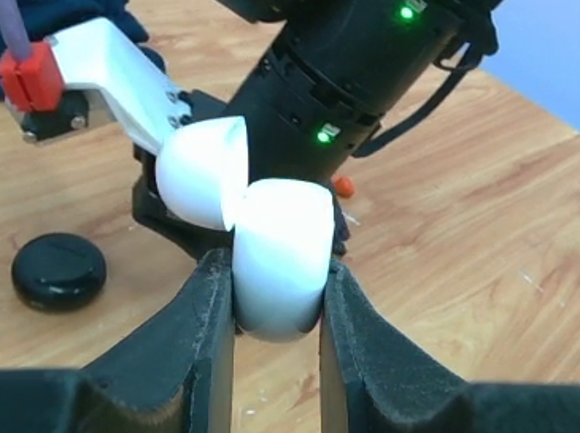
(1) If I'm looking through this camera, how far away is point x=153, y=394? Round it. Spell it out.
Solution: Seven centimetres
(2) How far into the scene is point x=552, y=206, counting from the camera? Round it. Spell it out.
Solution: Fifty-six centimetres
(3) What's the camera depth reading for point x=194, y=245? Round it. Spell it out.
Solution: Twenty-eight centimetres
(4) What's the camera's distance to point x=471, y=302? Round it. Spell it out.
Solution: Forty-three centimetres
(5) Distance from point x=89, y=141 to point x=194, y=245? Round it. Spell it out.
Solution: Twenty-one centimetres
